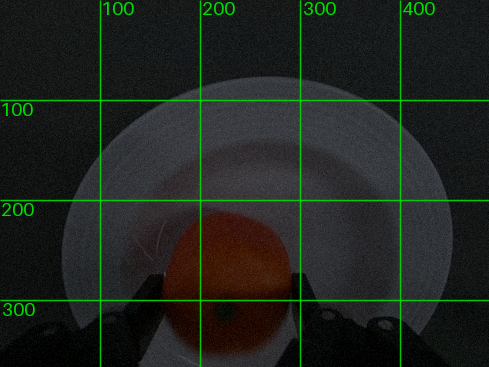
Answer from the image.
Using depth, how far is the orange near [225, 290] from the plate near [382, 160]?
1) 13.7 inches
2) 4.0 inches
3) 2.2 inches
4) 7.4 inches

2

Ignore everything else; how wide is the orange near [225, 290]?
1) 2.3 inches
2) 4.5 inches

1

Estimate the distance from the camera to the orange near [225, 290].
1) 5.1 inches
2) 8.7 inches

1

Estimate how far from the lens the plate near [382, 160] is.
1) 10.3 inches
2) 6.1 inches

2

